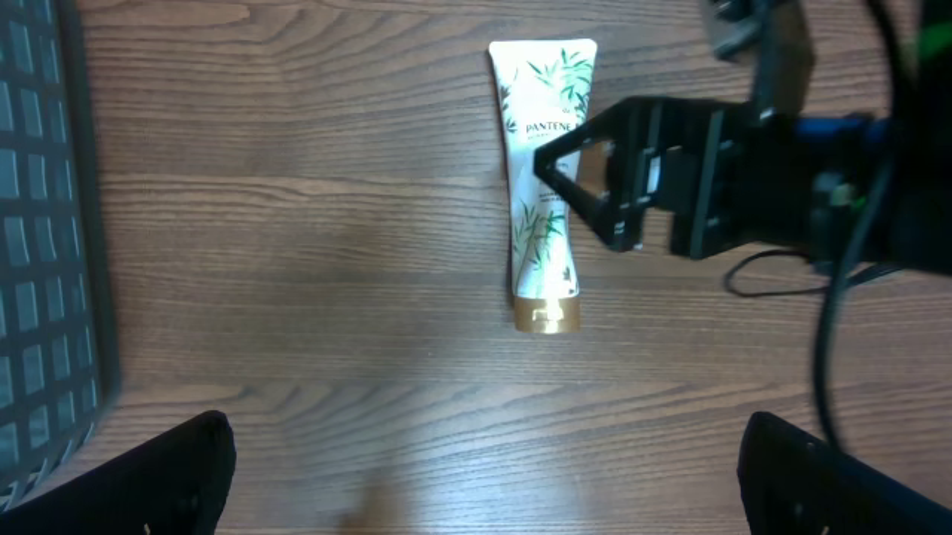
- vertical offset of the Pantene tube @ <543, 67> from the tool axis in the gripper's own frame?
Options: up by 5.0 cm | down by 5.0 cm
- up by 5.0 cm
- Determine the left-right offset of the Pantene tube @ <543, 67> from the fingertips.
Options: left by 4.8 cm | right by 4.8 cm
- right by 4.8 cm
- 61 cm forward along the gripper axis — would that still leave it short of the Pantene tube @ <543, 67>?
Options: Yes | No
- No
